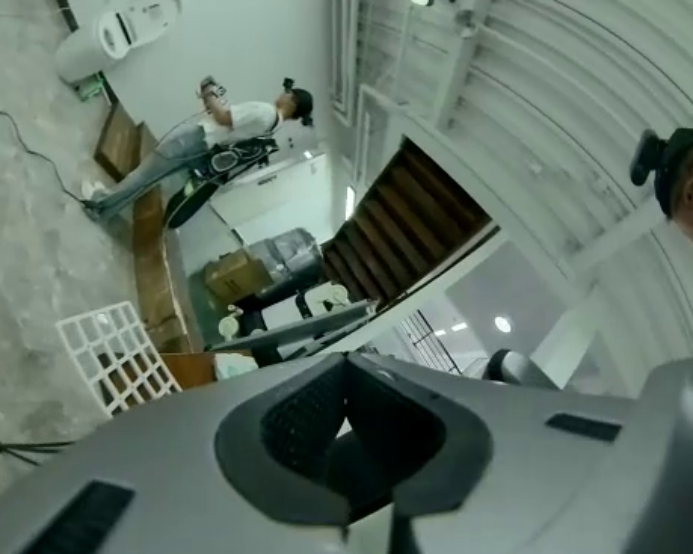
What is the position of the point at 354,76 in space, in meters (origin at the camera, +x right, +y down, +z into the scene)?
(0.101, -2.310, 2.043)

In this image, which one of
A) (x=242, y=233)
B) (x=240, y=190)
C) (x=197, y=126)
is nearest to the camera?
(x=197, y=126)

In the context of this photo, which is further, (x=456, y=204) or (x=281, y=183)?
(x=281, y=183)

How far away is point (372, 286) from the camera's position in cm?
311.5

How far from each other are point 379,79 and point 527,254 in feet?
7.920

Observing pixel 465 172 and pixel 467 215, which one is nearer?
pixel 465 172

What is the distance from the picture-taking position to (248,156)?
1163 millimetres

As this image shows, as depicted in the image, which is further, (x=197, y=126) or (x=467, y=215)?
(x=467, y=215)

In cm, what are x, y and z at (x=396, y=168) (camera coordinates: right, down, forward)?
(59.8, -127.2, 246.7)

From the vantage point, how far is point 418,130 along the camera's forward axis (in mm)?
1896

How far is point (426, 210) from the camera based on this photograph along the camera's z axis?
92.32 inches

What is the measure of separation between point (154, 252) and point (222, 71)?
2.010 meters

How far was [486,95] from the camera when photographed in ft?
4.361

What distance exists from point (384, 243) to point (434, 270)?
73.2 cm

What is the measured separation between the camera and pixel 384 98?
196.4 centimetres

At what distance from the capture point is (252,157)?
1181 millimetres

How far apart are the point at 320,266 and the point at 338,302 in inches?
48.24

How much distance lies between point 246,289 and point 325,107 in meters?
2.691

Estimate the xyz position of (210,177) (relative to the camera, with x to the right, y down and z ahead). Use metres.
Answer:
(-0.827, -0.584, 1.169)

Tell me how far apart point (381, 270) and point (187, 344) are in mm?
2331

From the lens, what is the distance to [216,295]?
1.811m

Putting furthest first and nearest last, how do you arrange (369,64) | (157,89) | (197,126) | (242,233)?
1. (242,233)
2. (369,64)
3. (157,89)
4. (197,126)

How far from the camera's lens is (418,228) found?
2465 mm
